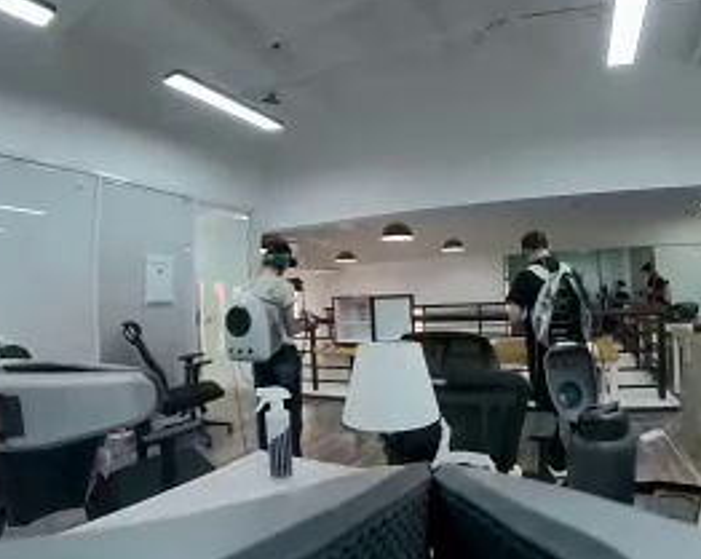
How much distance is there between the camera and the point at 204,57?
12.084 ft

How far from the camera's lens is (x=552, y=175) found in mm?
3375

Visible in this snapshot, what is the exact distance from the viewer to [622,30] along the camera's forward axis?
184.5 cm

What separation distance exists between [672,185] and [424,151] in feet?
8.166

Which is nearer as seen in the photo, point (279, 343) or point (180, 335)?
point (279, 343)

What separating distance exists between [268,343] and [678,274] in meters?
4.972

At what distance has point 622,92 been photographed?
3.059m

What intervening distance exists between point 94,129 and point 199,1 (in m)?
1.477

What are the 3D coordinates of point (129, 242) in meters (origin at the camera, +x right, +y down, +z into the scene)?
(-2.128, -0.347, 3.802)

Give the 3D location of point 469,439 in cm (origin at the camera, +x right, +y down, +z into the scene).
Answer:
(34.0, 48.3, 112.0)

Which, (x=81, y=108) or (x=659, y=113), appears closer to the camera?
(x=659, y=113)

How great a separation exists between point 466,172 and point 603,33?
188.2 cm

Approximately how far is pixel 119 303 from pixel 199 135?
2.067m

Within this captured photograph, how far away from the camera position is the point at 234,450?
10.511 feet

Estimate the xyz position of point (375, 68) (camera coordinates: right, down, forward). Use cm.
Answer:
(20.5, -224.2, 401.9)

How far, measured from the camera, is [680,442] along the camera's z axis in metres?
2.209

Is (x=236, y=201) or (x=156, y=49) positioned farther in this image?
(x=236, y=201)

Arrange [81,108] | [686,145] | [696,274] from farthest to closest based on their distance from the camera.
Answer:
[696,274], [81,108], [686,145]

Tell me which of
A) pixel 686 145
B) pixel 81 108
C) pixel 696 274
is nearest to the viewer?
pixel 686 145

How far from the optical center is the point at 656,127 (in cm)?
288.7

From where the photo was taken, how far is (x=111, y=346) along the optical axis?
3581 mm

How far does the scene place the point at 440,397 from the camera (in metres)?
1.130

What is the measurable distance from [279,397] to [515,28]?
369.1 centimetres
